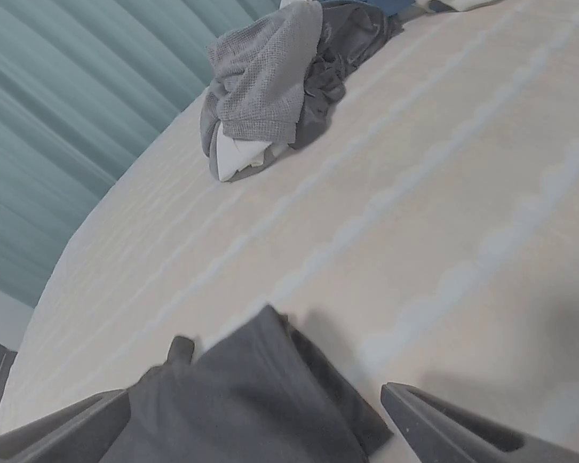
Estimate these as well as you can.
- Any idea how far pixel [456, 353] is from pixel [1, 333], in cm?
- Close to 282.8 cm.
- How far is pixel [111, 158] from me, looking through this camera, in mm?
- Looks like 1394 mm.
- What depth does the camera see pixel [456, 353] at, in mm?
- Around 112 mm.
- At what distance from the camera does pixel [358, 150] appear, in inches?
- Close to 9.4 in.
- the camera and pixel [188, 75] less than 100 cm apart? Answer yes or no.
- No
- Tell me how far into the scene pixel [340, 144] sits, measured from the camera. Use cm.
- Roughly 26.0 cm from the viewpoint.
